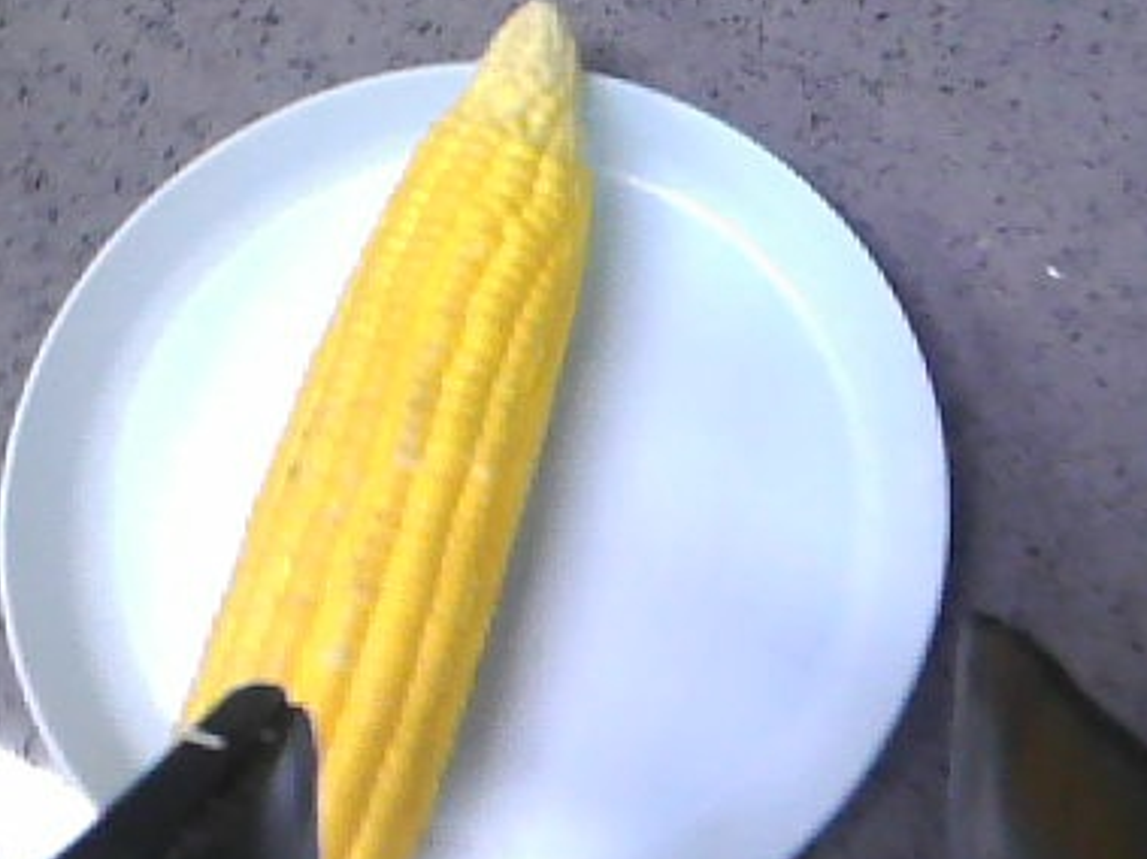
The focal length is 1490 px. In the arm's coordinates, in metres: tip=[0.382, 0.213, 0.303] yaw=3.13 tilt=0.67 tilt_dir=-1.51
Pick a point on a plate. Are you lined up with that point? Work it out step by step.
Plate: at (721, 606)
Going straight down, the gripper lands at: (708, 822)
Offset right in the picture: about 0.005 m
Offset up in the picture: about 0.042 m
Picture right, in the arm's axes = (cos(yaw), sin(yaw)) = (cos(3.13), sin(3.13)) = (-1.000, 0.012)
Picture up, in the arm's axes = (-sin(yaw), cos(yaw)) = (-0.012, -1.000)
Move = offset right * picture right + offset up * picture up = 0.005 * (-1.000, 0.012) + 0.042 * (-0.012, -1.000) = (-0.006, -0.042) m
New position = tip + move = (0.382, 0.213) + (-0.006, -0.042) = (0.376, 0.171) m
Distance to move = sqrt((-0.006)^2 + (-0.042)^2) = 0.042 m
Lined up (within 0.02 m)? 0.042 >= 0.02, so no
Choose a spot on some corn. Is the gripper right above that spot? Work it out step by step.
Corn: at (364, 591)
Going straight down, the gripper lands at: (708, 822)
Offset right in the picture: about -0.055 m
Offset up in the picture: about 0.038 m
Picture right, in the arm's axes = (cos(yaw), sin(yaw)) = (cos(3.13), sin(3.13)) = (-1.000, 0.012)
Picture up, in the arm's axes = (-sin(yaw), cos(yaw)) = (-0.012, -1.000)
Move = offset right * picture right + offset up * picture up = -0.055 * (-1.000, 0.012) + 0.038 * (-0.012, -1.000) = (0.055, -0.039) m
New position = tip + move = (0.382, 0.213) + (0.055, -0.039) = (0.437, 0.174) m
Distance to move = sqrt(0.055^2 + (-0.039)^2) = 0.067 m
Lined up (within 0.02 m)? 0.067 >= 0.02, so no
